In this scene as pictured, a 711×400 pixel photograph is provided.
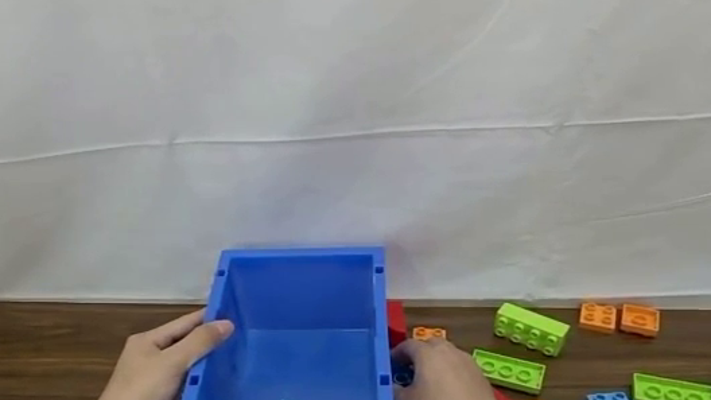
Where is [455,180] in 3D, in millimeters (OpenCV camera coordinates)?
(90, -18, 595)

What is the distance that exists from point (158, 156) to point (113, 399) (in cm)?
25.7

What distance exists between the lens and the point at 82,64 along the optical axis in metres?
0.517

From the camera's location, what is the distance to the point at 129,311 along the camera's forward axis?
0.646m

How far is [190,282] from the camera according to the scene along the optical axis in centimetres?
68.3

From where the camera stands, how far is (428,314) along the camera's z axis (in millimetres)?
664

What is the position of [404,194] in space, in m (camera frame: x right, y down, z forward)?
(0.045, -0.005, 0.604)

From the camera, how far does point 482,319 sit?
26.00 inches

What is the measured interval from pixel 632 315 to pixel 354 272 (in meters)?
0.278

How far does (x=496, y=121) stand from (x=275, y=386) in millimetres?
324

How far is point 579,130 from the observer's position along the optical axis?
0.570m

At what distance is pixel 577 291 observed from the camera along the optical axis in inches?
26.22

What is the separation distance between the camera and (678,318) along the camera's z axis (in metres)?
0.652

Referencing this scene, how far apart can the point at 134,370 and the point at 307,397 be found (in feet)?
0.582

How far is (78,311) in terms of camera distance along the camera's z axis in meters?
0.654

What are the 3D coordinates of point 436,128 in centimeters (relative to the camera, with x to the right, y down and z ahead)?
(6.8, -6.7, 56.9)
